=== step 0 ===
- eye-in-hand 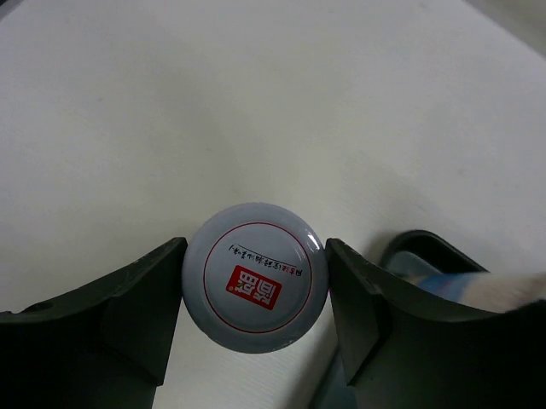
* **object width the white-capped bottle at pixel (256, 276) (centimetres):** 5.6
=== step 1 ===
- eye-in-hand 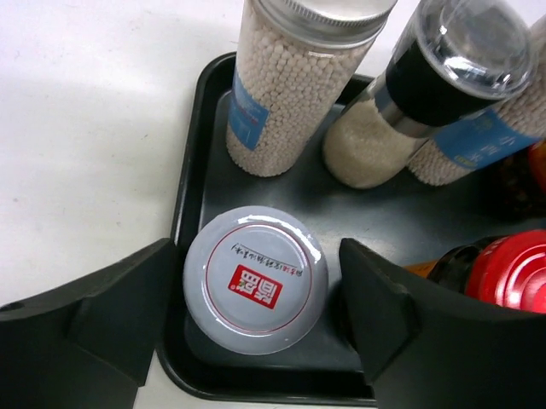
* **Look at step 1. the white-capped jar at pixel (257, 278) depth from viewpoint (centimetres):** 13.7
